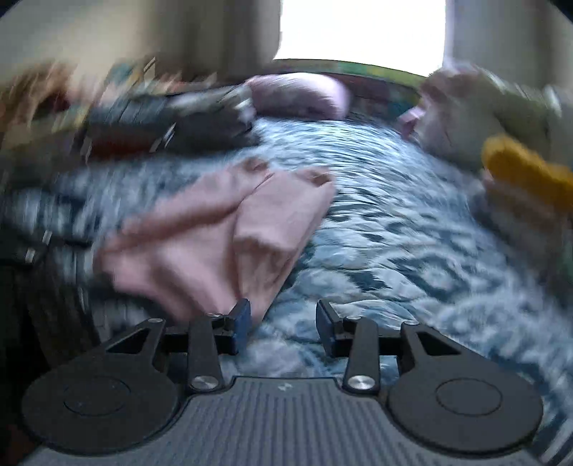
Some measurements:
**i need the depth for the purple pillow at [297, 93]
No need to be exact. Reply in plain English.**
It's about 1250 mm away.

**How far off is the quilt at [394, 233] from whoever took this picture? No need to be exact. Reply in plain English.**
Roughly 322 mm from the viewpoint.

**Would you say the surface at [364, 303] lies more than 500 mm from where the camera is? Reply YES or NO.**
NO

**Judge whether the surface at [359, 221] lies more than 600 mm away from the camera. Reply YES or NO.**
NO

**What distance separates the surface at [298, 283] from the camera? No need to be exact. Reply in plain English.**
237 mm from the camera.

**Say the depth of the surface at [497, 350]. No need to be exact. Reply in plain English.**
That's 157 mm.

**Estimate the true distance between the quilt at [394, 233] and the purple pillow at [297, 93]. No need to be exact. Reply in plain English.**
Looks like 1206 mm.

